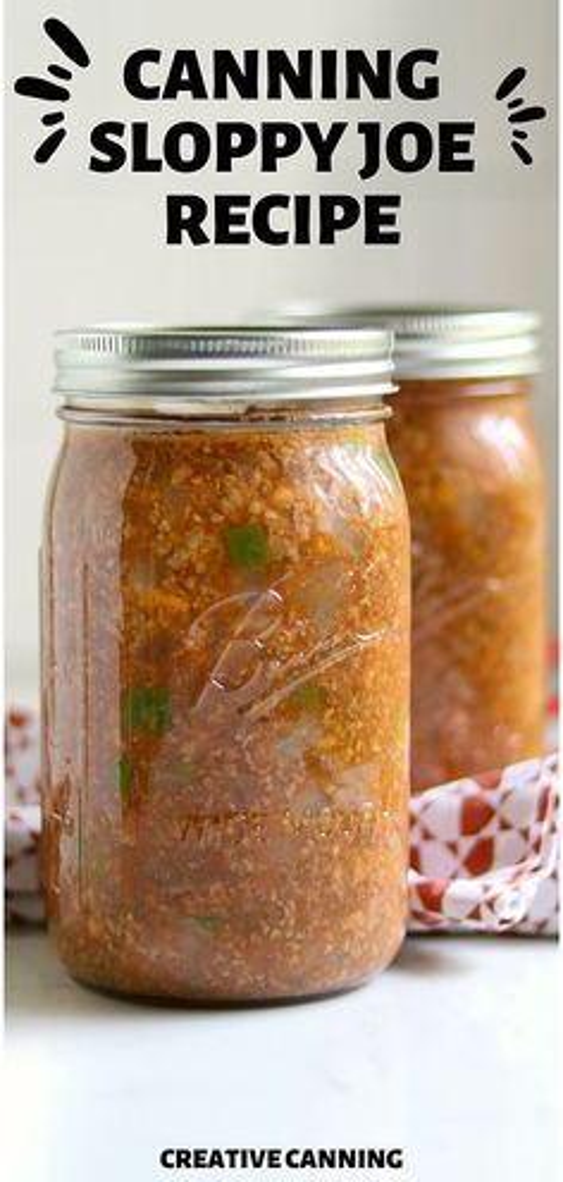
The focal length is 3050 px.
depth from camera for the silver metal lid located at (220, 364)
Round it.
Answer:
0.80 metres
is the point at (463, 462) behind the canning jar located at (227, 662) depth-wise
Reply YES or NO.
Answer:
YES
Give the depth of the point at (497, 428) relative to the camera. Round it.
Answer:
0.93 metres
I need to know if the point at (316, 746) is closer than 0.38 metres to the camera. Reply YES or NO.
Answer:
NO
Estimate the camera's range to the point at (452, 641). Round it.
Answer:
0.91 metres
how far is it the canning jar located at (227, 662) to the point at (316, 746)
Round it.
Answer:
0.03 metres
